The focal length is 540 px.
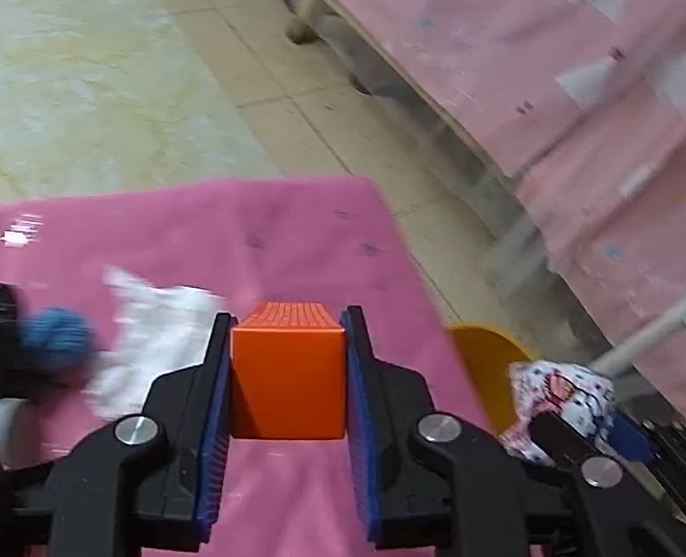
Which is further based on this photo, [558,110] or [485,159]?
[485,159]

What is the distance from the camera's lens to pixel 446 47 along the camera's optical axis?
129.5 cm

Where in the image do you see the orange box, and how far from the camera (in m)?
(286,375), 0.107 m

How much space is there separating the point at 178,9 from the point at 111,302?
1.687 m

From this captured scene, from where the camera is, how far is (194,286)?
295 mm

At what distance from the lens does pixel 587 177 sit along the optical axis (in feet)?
3.753

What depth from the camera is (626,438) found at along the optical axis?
9.66 inches

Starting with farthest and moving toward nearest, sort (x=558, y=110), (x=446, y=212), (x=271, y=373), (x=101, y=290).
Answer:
(x=446, y=212)
(x=558, y=110)
(x=101, y=290)
(x=271, y=373)

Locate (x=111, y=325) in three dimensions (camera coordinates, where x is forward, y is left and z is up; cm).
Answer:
(26.5, 12.1, -2.8)

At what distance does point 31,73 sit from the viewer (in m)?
1.250

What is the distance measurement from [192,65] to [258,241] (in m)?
1.378

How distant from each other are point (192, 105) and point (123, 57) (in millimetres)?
287

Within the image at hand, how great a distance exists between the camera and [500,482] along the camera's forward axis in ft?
0.239

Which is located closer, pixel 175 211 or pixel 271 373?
pixel 271 373

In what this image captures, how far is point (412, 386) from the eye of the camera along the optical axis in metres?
0.098

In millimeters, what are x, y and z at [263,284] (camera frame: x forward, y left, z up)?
(311, 46, -4)

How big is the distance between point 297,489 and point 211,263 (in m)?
0.136

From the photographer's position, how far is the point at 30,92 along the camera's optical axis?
121.9 cm
